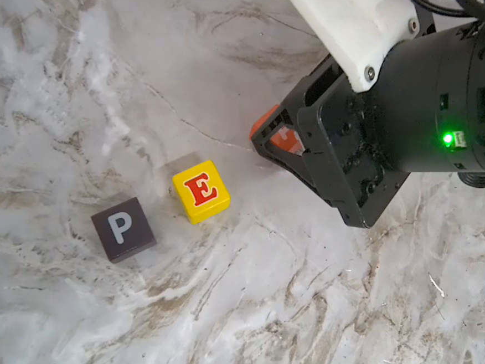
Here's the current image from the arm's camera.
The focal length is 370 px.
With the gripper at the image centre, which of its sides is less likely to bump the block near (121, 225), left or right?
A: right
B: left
A: right

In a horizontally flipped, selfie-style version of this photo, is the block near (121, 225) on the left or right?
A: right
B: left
A: right

